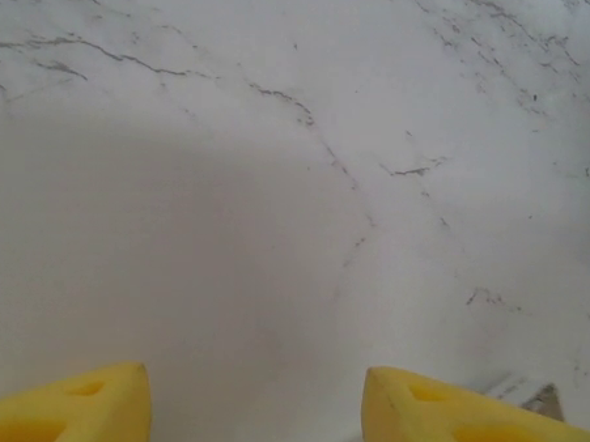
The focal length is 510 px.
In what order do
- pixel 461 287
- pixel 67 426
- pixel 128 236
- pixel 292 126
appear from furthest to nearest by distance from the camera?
1. pixel 461 287
2. pixel 292 126
3. pixel 128 236
4. pixel 67 426

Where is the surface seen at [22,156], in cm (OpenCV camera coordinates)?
(-4.9, -1.2, 8.8)

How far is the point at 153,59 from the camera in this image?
105 millimetres

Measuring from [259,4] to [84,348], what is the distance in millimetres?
86

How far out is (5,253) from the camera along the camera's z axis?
0.084m

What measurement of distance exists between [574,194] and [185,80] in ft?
0.471

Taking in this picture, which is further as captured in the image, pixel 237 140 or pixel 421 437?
pixel 237 140

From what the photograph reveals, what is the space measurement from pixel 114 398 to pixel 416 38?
0.126 meters

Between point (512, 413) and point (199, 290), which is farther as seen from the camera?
point (199, 290)

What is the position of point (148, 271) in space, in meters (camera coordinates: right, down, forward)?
(-0.028, 0.010, 0.097)

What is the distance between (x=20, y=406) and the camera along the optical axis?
0.070m

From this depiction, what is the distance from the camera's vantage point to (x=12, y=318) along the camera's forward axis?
83mm

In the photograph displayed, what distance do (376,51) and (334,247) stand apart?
0.056 m

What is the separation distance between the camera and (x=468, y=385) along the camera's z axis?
142 millimetres

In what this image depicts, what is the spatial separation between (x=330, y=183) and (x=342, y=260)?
0.74 inches

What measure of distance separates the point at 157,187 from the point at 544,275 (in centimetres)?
12.8

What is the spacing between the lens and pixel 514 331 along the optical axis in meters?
0.156

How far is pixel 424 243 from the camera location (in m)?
0.140

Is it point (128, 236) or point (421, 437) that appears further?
point (128, 236)

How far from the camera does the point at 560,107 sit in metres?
0.188

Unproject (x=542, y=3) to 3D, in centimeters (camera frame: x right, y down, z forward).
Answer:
(8.8, -7.8, 19.1)

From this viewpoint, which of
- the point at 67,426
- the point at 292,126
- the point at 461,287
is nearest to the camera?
the point at 67,426

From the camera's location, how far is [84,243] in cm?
9.1
